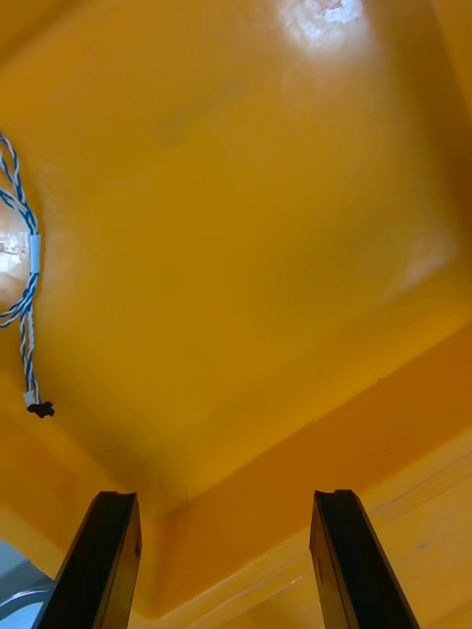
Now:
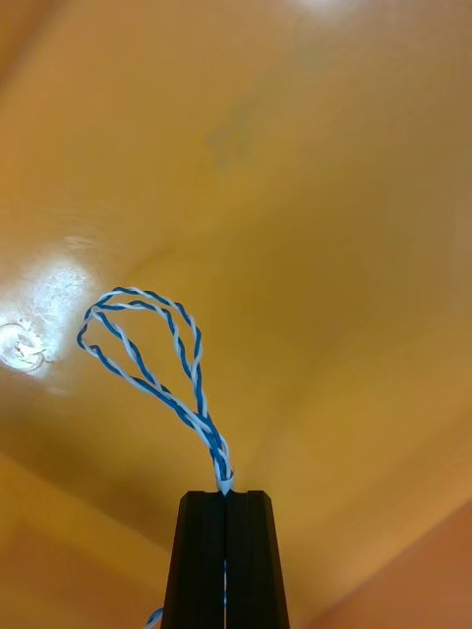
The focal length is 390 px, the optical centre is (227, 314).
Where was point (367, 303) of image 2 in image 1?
[247, 263]
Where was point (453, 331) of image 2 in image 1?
[303, 298]
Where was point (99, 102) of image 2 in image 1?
[89, 78]
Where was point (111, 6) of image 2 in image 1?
[111, 19]
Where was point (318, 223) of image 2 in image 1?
[222, 199]
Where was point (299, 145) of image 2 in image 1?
[218, 143]
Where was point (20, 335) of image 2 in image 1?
out of view
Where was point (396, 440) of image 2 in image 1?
[254, 373]
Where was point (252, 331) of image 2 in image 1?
[163, 265]
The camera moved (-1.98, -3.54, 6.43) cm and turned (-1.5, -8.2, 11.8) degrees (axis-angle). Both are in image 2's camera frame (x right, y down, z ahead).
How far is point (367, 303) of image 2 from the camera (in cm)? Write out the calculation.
Same point in image 1: (247, 263)
Lens distortion: small
Corrected for the turn = (247, 263) rotated by (1.5, 8.2, -11.8) degrees = (291, 243)
Parallax in x = 291 − 367 = -76 px
Pixels from centre = 291 − 227 = 64 px
Depth = (focal length × move right − pixels from centre × move ahead) ÷ parallax = (390 × (-1.98) − 64 × 6.43) ÷ (-76) = (-772.2 − 411.52) ÷ (-76) = -1183.72 ÷ (-76) = 15.6 cm
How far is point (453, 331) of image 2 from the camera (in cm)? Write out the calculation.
Same point in image 1: (303, 298)
Lens distortion: small
Corrected for the turn = (303, 298) rotated by (1.5, 8.2, -11.8) degrees = (357, 265)
Parallax in x = 357 − 453 = -96 px
Pixels from centre = 357 − 227 = 130 px
Depth = (focal length × move right − pixels from centre × move ahead) ÷ parallax = (390 × (-1.98) − 130 × 6.43) ÷ (-96) = (-772.2 − 835.9) ÷ (-96) = -1608.1 ÷ (-96) = 16.8 cm
